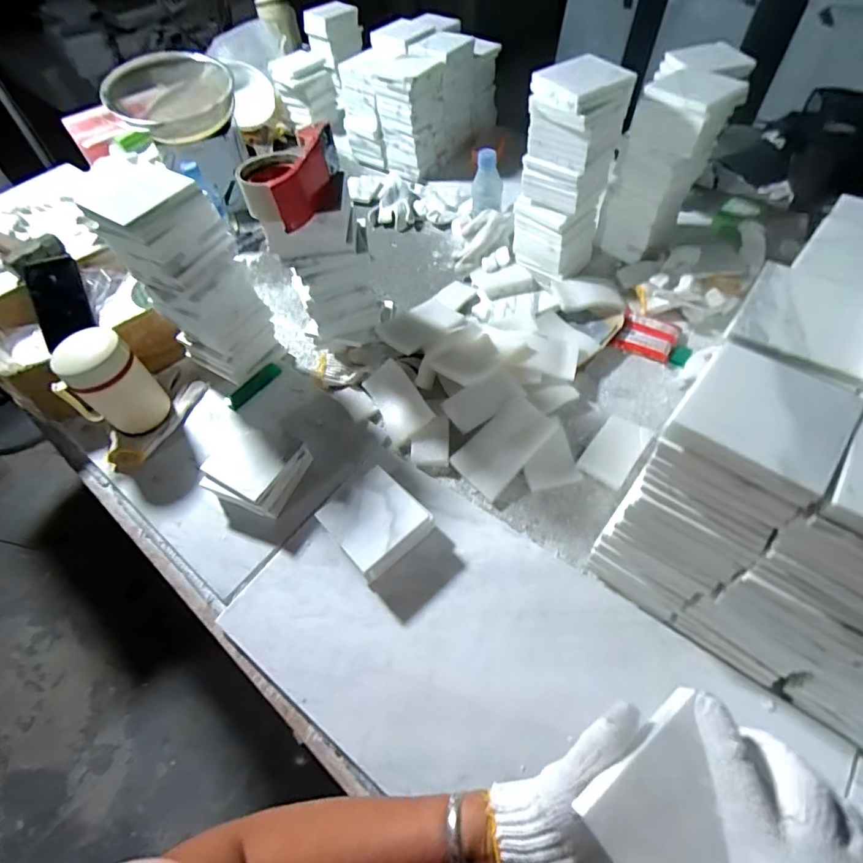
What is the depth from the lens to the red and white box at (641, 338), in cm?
79.2
